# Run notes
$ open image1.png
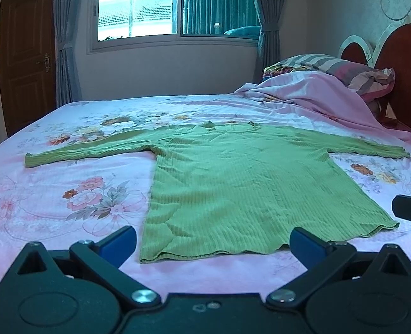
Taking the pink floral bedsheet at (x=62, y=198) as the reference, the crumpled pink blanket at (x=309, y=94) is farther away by 54cm.
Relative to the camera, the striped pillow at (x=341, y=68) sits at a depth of 91cm.
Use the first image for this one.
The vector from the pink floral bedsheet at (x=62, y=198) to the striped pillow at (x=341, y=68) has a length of 118cm.
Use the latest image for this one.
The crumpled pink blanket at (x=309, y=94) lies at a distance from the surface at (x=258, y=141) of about 49cm.
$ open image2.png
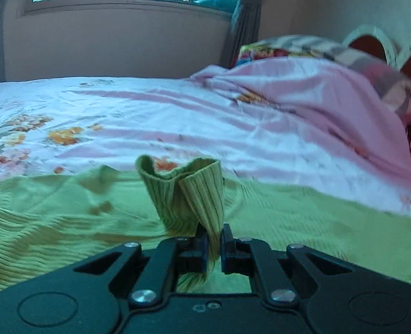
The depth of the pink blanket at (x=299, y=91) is 52cm.
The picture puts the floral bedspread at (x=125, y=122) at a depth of 41cm.
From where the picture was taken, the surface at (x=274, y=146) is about 42cm away.
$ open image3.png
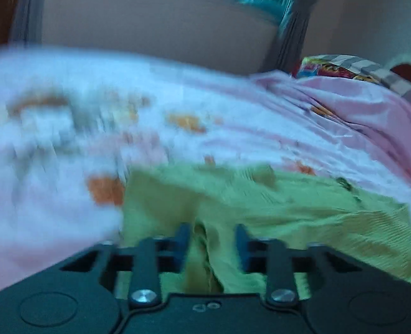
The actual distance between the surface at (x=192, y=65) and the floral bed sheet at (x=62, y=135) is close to 136cm.
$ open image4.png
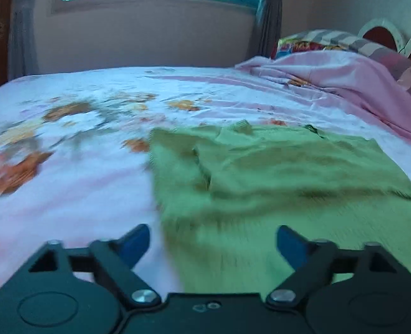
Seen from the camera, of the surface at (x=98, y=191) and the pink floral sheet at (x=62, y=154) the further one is the pink floral sheet at (x=62, y=154).
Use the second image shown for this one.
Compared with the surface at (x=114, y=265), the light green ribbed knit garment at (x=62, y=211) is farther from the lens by 12cm.
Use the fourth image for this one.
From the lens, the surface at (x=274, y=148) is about 31cm away.
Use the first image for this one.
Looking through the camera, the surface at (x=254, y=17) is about 190cm away.
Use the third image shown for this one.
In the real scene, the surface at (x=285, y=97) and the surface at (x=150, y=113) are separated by 57cm, point to point.
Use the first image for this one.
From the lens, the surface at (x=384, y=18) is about 84cm away.
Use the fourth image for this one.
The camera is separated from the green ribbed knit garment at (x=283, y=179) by 27cm.
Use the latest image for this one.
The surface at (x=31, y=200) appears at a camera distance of 20cm.
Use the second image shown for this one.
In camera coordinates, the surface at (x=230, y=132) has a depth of 45cm.
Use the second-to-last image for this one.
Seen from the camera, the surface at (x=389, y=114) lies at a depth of 50cm.
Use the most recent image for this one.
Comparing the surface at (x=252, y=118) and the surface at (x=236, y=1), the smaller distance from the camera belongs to the surface at (x=252, y=118).
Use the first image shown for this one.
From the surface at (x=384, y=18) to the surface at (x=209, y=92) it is 155cm.
